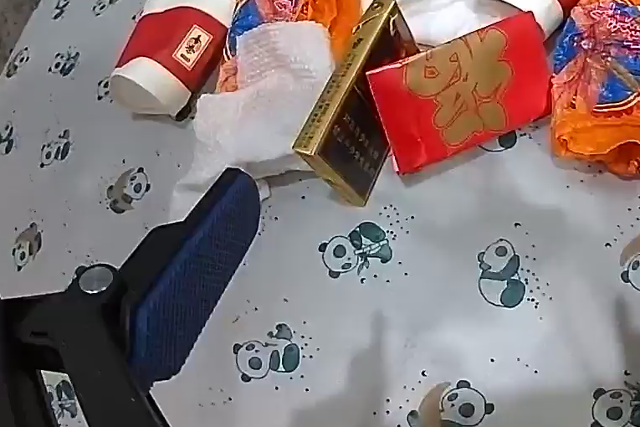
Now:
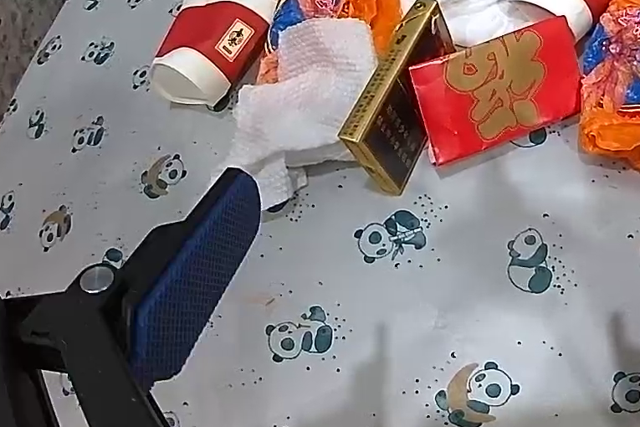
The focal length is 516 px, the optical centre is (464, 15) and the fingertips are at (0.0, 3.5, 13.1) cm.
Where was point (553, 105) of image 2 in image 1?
[522, 106]
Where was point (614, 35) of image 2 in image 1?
[586, 30]
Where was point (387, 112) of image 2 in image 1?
[344, 121]
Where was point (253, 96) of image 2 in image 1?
[213, 106]
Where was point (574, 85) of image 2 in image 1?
[544, 85]
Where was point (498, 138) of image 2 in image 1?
[464, 144]
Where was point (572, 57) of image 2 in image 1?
[541, 55]
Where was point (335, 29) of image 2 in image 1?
[292, 33]
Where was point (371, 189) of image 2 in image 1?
[334, 200]
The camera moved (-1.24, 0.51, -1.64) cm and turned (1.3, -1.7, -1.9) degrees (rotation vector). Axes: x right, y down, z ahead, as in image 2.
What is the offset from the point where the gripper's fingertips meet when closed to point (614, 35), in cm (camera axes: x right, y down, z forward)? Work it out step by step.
Match in image 1: (586, 30)
Lens distortion: too large to triangulate
Estimated depth: about 28.5 cm
Right of the camera: about 8.5 cm
Down from the camera: about 1.1 cm
Offset = (right, down, depth) - fingertips = (8.5, 1.1, 28.5) - (0.0, 3.5, 13.1) = (8.5, -2.4, 15.4) cm
Is that point where the fingertips would close? no
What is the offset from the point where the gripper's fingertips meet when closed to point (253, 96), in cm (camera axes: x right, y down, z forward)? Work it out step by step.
Match in image 1: (213, 106)
Lens distortion: too large to triangulate
Estimated depth: about 27.9 cm
Right of the camera: about -12.2 cm
Down from the camera: about 4.7 cm
Offset = (right, down, depth) - fingertips = (-12.2, 4.7, 27.9) - (0.0, 3.5, 13.1) = (-12.2, 1.2, 14.8) cm
Is that point where the fingertips would close? no
